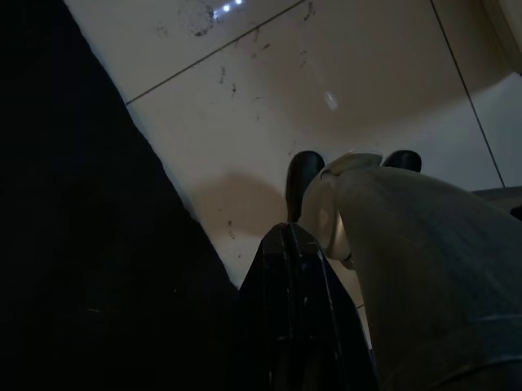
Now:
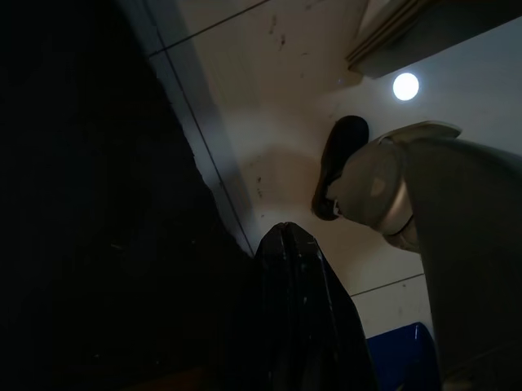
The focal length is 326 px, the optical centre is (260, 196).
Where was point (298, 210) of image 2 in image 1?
hidden
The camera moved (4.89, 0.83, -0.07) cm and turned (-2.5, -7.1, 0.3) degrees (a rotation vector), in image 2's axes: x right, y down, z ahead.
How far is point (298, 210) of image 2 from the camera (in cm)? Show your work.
Match in image 1: hidden, so can't triangulate
Depth by eye ≈ 62.4 cm
